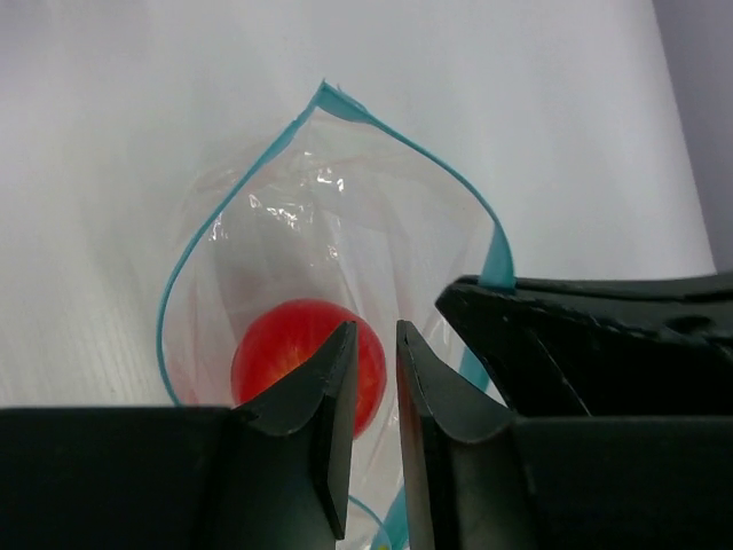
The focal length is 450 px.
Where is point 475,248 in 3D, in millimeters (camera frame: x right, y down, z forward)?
(79, -21, 344)

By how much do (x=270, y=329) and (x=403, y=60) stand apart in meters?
0.226

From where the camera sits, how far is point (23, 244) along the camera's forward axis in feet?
0.728

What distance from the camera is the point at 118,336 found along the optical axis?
9.35 inches

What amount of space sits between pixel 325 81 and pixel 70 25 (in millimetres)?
144

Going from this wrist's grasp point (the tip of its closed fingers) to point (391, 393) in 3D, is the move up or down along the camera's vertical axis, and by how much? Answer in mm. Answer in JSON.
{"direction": "down", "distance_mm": 61}

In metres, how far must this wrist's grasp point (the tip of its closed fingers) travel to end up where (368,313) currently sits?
0.153

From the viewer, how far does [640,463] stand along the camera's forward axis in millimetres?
31

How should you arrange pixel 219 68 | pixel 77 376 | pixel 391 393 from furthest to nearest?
pixel 391 393 > pixel 219 68 > pixel 77 376

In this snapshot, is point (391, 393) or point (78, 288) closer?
point (78, 288)

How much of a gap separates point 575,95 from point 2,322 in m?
0.456

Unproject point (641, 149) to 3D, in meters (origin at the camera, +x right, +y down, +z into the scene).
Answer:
(0.271, -0.127, 0.446)

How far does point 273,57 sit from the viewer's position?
285mm

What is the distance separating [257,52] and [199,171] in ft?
0.285

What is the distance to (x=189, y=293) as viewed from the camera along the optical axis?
0.834 ft

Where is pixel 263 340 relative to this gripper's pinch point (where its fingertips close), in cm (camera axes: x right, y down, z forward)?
(-5.4, 1.3, 6.9)

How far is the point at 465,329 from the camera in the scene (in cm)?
16.4

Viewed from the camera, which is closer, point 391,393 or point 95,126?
point 95,126

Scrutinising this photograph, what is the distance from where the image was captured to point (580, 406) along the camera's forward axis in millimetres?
137

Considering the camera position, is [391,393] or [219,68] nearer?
[219,68]

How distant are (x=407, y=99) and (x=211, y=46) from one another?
13.6 centimetres

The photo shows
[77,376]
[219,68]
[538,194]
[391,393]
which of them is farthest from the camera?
[538,194]

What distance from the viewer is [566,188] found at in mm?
393

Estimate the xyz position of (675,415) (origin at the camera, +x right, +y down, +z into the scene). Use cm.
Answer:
(7.9, 3.6, 11.5)

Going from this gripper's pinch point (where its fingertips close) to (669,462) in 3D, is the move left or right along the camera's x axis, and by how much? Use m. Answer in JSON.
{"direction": "right", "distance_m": 0.020}

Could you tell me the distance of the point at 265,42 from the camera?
0.283 metres

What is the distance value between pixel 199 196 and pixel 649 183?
42.6cm
